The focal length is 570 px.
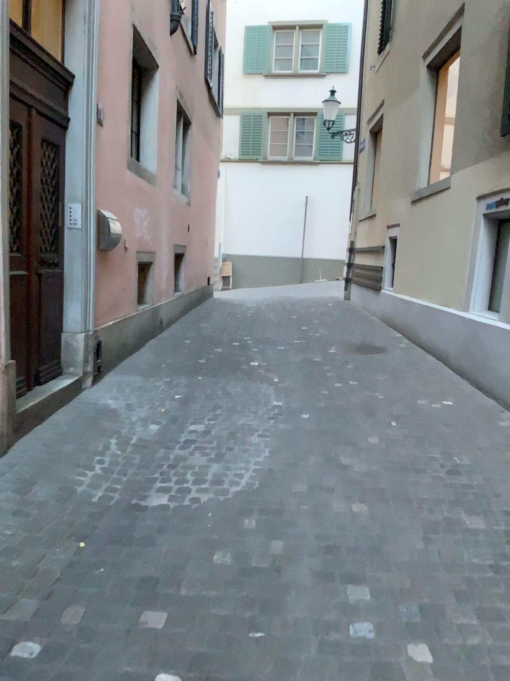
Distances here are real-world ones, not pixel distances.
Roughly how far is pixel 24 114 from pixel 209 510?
8.51 ft

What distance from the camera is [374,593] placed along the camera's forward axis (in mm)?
2236

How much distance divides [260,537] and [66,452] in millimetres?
1406

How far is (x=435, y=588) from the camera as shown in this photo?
2.28 m

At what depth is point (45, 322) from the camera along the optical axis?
13.1 ft

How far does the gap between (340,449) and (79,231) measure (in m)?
2.69

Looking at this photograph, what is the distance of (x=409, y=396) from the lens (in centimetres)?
494

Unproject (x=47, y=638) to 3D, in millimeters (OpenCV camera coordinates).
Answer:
(-709, 1049, 1956)

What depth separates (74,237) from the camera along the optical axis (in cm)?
453

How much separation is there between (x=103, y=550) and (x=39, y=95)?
9.63 feet

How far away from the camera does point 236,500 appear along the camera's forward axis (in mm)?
2977

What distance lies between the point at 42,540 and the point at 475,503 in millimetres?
2172

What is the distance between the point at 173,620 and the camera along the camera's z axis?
6.76 ft

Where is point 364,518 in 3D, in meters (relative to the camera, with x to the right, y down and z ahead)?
(0.54, 0.91, 2.81)

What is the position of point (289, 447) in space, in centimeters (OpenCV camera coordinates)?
(23, 75, 373)

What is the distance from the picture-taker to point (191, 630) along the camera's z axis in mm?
2006

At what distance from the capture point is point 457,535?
8.81 ft

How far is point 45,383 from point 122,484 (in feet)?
3.98
